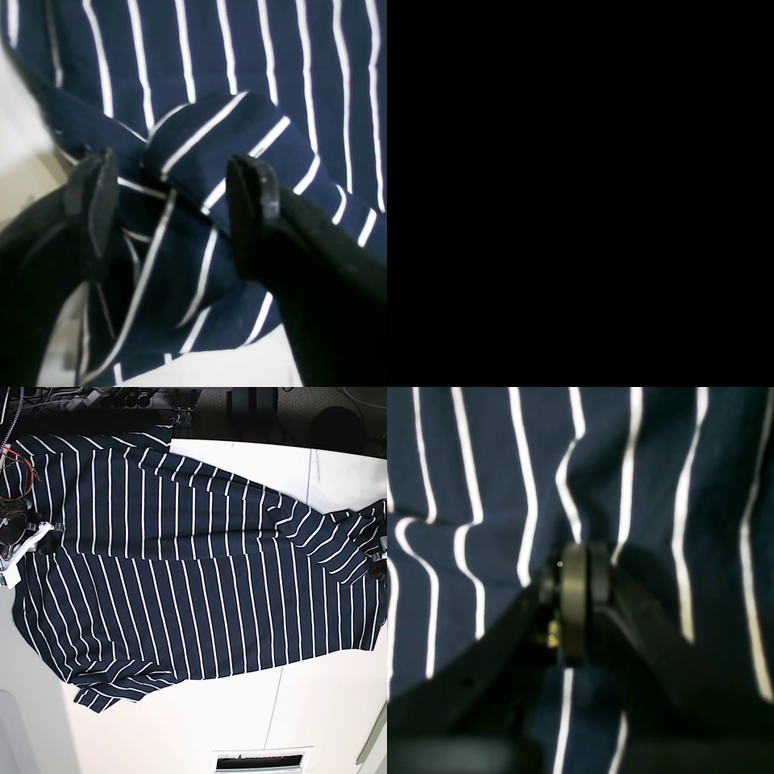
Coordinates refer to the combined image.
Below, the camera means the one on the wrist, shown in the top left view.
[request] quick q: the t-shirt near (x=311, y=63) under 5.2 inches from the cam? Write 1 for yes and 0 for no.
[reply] 0
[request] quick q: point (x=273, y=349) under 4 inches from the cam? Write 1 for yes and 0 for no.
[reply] 0
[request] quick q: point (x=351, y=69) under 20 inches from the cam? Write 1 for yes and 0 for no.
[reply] 1
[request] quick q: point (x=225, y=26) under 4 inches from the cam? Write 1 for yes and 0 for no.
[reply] 0
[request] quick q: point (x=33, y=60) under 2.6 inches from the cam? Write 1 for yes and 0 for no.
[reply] 0
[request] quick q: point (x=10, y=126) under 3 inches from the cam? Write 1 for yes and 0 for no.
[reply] 0
